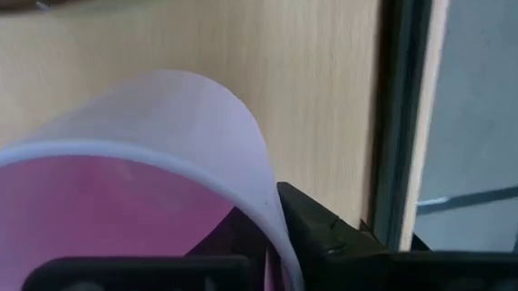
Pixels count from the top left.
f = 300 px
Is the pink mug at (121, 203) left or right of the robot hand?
Left
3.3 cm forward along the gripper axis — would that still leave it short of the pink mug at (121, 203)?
No
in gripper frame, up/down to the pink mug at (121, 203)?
Down by 1.8 cm
